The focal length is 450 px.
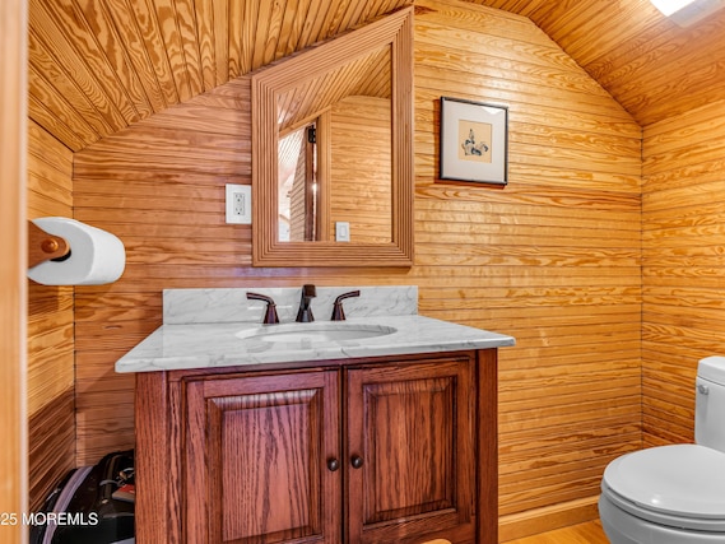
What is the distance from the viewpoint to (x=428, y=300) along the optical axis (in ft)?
6.06

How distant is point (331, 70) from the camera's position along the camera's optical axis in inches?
67.2

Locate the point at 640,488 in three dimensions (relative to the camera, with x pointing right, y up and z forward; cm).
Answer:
(82, -64, 128)

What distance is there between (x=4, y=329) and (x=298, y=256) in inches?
56.3

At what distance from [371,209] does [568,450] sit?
1.45 metres

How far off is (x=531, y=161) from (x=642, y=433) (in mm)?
1468

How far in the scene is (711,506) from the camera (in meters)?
1.17

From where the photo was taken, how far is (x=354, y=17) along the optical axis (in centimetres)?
169

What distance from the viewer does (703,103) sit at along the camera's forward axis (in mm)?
1877

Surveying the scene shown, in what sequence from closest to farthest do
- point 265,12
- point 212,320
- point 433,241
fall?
point 265,12
point 212,320
point 433,241

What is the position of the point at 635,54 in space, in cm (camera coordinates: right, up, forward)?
(120, 96, 191)

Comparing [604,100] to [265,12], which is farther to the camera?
[604,100]

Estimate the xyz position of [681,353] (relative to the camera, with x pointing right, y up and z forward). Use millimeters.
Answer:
(1458, -373, 1985)

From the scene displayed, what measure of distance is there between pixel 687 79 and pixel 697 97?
0.31 ft

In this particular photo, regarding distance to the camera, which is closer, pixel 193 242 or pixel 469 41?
pixel 193 242

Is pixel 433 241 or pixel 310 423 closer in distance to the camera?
pixel 310 423

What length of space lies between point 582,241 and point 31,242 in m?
2.12

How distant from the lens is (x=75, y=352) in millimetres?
1509

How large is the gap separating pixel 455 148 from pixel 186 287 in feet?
3.96

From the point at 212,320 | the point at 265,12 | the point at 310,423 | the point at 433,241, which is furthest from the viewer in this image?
the point at 433,241

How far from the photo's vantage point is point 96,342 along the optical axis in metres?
1.53

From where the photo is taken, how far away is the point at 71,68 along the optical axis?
106cm

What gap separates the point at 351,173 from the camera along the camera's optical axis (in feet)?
5.65
